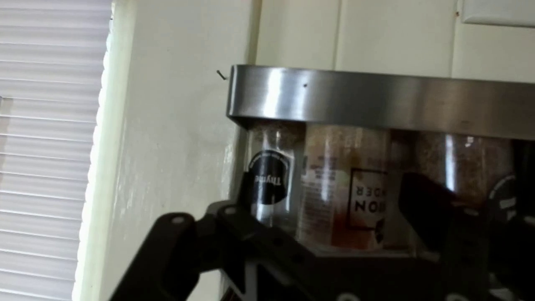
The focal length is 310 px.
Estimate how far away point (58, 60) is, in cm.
34.6
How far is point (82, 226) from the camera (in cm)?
33.0
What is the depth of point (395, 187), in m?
0.162
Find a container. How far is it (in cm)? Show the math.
Position in the image: (340, 223)
Edge pixels: (339, 247), (347, 126)
Apparent size = √((347 - 339)² + (247 - 126)²) = 121 px
Real size ≈ 5.6 cm
Distance from the camera = focal length × real size / apparent size = 310 × 5.6 / 121 = 14.3 cm
